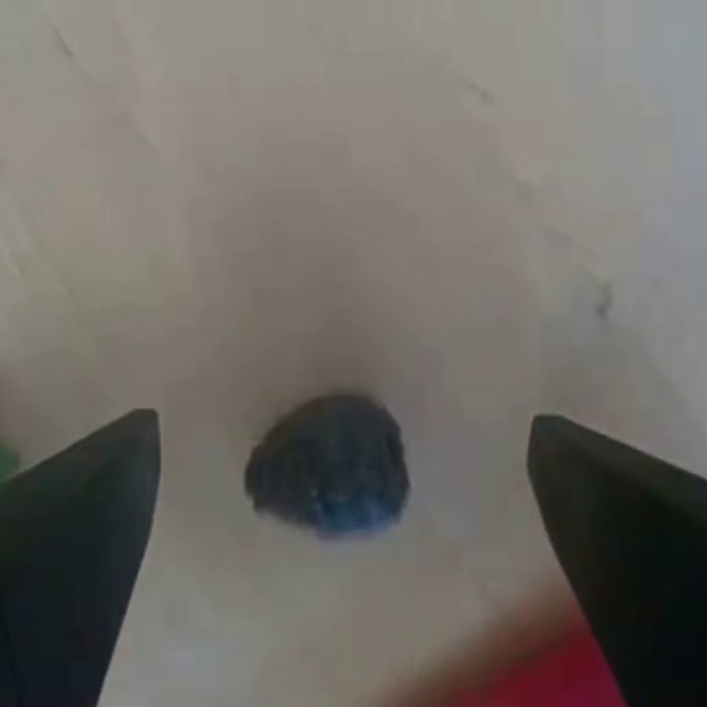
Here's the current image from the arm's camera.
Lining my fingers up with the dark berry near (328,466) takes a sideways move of 0.004 metres to the left.
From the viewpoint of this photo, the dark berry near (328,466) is 0.099 metres away.
